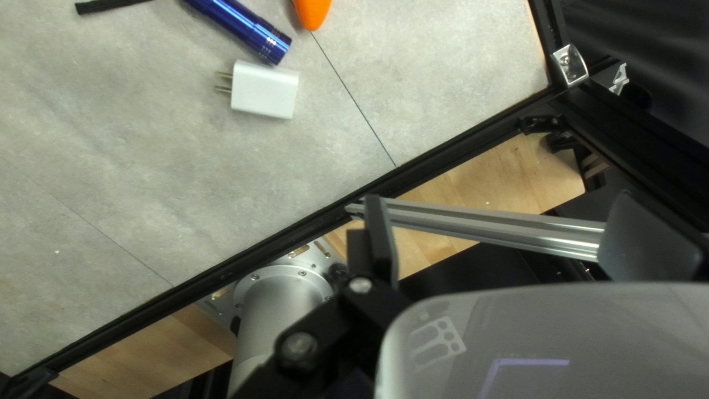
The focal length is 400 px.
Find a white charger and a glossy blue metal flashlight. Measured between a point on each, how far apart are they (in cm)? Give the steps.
White charger: at (262, 90), depth ≈ 32.5 cm
Glossy blue metal flashlight: at (227, 20), depth ≈ 30.1 cm
Offset across the image ≈ 5.1 cm
Depth offset = 32.5 - 30.1 = 2.4 cm
Total distance = sqrt(offset across the image^2 + depth offset^2) = sqrt(5.1^2 + 2.4^2) = 5.6 cm
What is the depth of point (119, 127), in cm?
36.0
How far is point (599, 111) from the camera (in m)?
0.317
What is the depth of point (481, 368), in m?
0.068
